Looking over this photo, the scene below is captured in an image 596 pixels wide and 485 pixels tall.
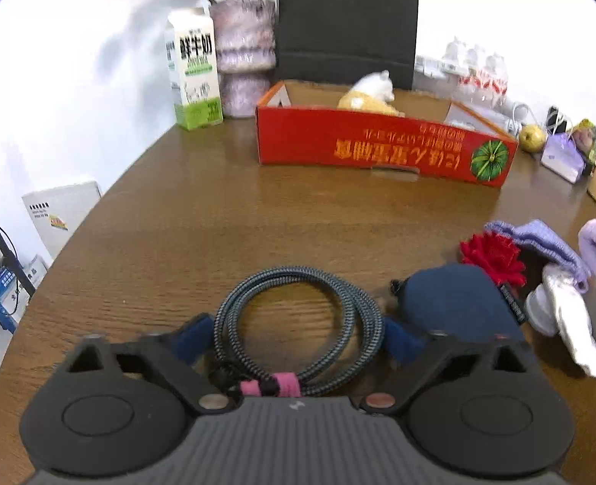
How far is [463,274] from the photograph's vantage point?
151 mm

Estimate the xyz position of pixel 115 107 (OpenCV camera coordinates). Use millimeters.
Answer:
(-462, -347, 554)

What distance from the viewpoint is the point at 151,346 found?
0.082 meters

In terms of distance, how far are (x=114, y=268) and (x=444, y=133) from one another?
354mm

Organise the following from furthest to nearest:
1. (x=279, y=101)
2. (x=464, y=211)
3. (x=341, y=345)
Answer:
(x=279, y=101), (x=464, y=211), (x=341, y=345)

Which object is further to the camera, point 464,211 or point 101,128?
point 101,128

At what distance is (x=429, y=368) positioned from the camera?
71 millimetres

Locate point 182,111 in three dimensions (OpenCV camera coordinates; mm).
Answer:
(-204, -233, 439)

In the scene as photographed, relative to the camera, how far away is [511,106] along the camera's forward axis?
50.3 centimetres

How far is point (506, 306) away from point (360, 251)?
0.115 m

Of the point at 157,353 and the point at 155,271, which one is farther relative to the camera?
the point at 155,271

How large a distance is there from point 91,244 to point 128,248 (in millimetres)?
49

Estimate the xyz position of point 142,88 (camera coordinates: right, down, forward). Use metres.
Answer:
(-0.373, -0.373, 0.535)

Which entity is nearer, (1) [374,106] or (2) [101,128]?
(1) [374,106]

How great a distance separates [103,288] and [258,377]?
14.5cm

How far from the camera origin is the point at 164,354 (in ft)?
0.256

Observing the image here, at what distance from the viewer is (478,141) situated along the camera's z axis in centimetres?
27.2

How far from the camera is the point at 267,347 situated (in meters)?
0.149

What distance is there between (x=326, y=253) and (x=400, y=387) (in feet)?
0.484

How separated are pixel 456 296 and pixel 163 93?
0.696 m

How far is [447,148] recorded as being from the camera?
286mm

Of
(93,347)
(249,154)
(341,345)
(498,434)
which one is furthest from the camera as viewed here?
(249,154)

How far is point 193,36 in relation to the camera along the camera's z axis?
0.360 metres
